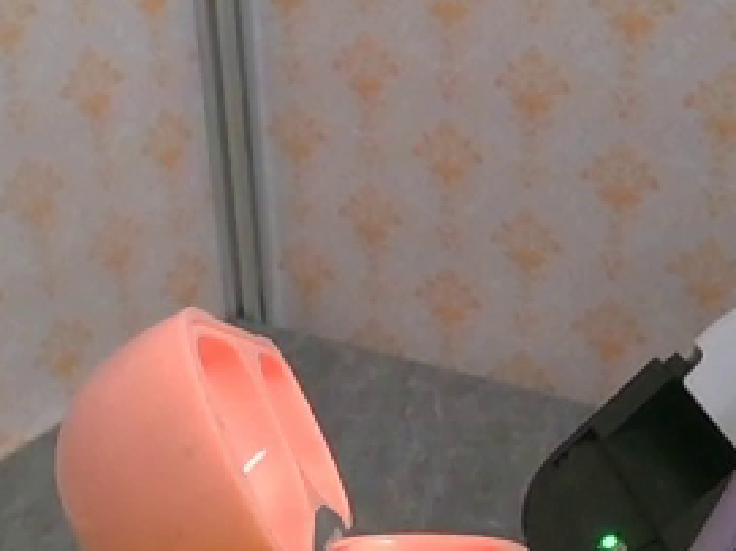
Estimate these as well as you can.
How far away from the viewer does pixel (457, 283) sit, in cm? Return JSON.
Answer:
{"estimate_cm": 88.2}
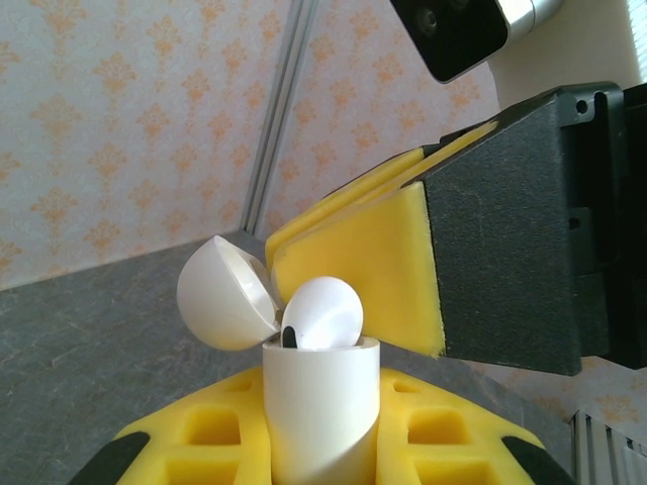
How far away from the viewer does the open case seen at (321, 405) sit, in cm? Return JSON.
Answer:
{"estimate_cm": 6.1}
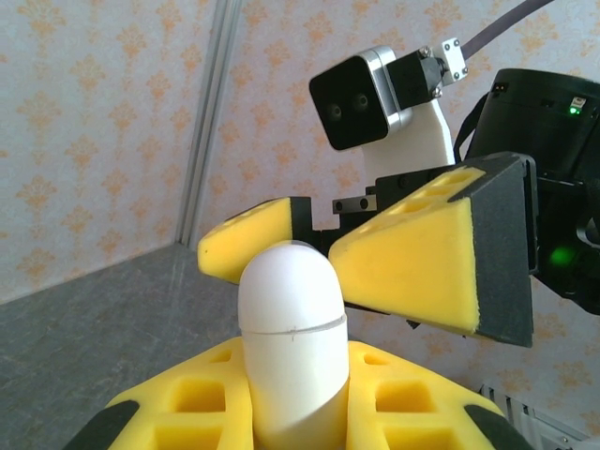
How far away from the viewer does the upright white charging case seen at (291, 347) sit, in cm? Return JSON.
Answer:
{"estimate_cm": 6.4}
